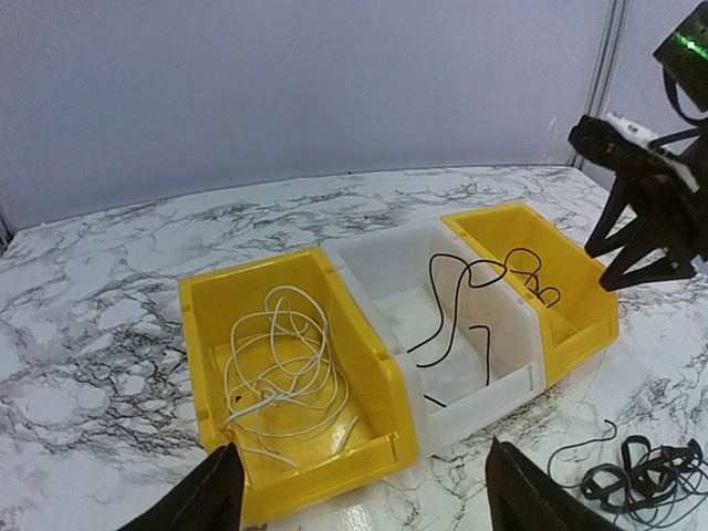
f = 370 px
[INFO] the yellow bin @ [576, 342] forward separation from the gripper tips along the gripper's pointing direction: 0.170 m
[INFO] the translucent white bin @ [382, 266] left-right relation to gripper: right
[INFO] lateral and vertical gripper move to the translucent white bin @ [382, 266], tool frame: right: 0.018 m, then down: 0.051 m
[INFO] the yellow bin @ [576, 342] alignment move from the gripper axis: right: 0.184 m, then down: 0.084 m
